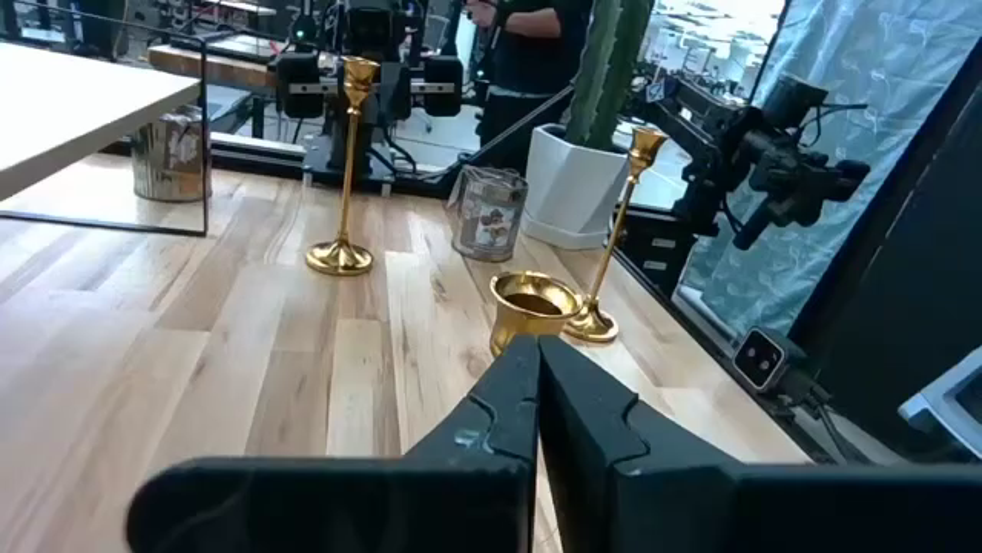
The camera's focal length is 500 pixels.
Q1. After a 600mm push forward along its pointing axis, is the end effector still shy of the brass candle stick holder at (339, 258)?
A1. No

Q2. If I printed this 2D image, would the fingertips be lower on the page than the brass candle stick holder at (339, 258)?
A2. Yes.

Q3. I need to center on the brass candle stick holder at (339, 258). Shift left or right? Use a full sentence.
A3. For alignment with the brass candle stick holder at (339, 258), the direction of travel is left.

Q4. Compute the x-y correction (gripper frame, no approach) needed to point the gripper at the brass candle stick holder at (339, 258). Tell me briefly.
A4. It's 167mm left and 93mm down in the gripper's frame.

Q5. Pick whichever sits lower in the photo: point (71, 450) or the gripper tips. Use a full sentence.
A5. Point (71, 450) is lower in the photo.

